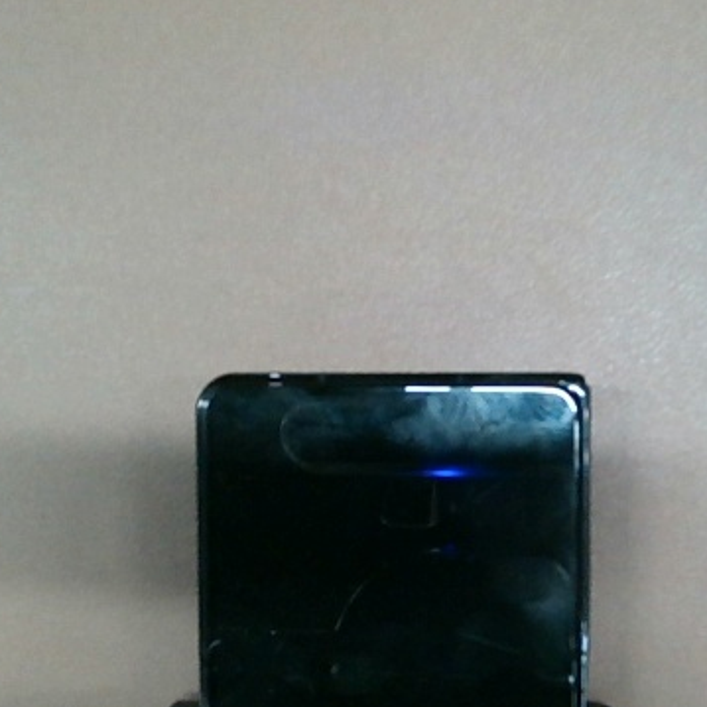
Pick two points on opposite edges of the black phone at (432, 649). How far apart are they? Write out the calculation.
Real size: about 6.7 cm
Edges: (201, 649), (585, 649)
Size in the image = 585 - 201 = 384 px
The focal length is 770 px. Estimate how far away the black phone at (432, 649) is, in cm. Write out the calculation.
Depth = focal length * real size / size in the image = 770 * 6.7 / 384 = 13.4 cm
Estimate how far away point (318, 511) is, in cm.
13.1
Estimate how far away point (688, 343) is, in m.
0.145
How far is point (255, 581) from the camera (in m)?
0.133
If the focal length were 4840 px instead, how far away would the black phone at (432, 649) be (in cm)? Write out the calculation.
Depth = focal length * real size / size in the image = 4840 * 6.7 / 384 = 84.4 cm
